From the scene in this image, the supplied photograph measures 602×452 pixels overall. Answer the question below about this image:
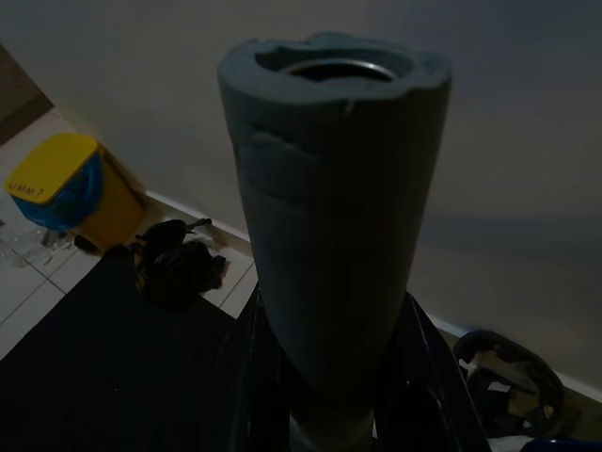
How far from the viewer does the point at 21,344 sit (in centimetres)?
87.4

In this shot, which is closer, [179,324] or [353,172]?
[353,172]

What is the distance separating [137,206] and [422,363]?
105.2 cm

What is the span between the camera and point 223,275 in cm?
87.1

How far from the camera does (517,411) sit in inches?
22.54

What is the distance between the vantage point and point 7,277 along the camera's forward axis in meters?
1.004

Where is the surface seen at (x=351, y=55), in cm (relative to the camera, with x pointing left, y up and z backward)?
(-0.8, 2.8, -6.2)

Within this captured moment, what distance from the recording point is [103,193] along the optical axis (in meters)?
0.912

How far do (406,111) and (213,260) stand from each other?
0.856m

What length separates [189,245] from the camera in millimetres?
865

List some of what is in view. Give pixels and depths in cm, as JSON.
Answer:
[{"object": "yellow bin", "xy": [65, 188], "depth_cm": 83.4}]

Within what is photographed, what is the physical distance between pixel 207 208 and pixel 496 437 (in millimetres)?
674

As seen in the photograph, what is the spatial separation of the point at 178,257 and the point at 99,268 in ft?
0.872

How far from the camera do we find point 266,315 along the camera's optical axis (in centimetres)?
6.8

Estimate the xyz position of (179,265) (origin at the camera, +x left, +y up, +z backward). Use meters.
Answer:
(0.273, -0.084, -0.831)

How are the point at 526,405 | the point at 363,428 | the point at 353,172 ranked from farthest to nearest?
1. the point at 526,405
2. the point at 363,428
3. the point at 353,172

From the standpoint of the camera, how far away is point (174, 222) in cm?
90.4

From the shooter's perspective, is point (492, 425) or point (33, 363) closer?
point (492, 425)
